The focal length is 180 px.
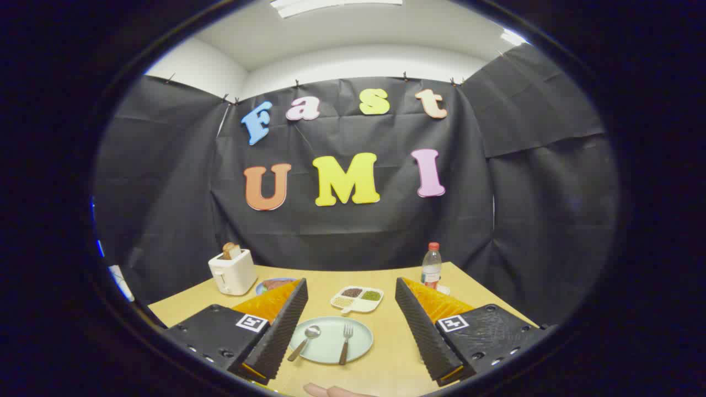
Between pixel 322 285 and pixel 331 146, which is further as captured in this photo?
pixel 331 146

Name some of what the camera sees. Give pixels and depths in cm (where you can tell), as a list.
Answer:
- fork (347,335)
- spoon (310,334)
- clear plastic bottle (431,266)
- blue-rimmed dish (274,284)
- small white divided dish (357,300): 50.5 cm
- pale wooden table (386,364)

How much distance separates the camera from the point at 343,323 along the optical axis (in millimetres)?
364

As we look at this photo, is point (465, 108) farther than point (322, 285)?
Yes

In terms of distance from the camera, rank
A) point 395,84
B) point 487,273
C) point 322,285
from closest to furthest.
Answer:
point 322,285, point 487,273, point 395,84

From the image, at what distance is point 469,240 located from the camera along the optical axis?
0.890 metres

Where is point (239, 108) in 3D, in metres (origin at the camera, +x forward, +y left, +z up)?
(0.916, 0.897, 0.815)

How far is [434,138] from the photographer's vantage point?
0.935 metres

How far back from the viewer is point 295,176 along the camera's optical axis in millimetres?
943

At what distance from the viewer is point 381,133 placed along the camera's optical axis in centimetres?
95.7

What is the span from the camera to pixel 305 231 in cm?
93.8

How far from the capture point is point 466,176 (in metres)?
0.896

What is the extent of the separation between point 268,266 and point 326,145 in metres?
0.889

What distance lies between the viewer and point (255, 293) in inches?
19.66

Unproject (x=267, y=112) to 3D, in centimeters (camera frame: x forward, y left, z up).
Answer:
(92.8, 60.9, 69.6)

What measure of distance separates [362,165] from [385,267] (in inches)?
26.18

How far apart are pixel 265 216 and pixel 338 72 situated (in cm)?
125.5

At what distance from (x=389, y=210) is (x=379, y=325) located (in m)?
0.667
